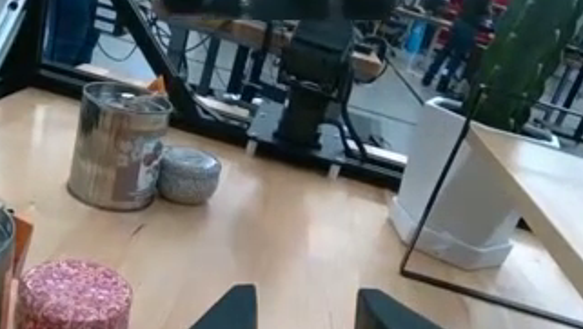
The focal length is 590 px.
Tell me which of the surface at (311, 224) and the surface at (71, 108) sits nearer to the lens.

The surface at (311, 224)

I'd like to know the distance between the surface at (311, 224) and the surface at (98, 191). (Unit: meters)

0.208 metres

Taking 0.9 metres as the threshold, is the surface at (98, 191) beyond it from the camera? (yes/no)

No

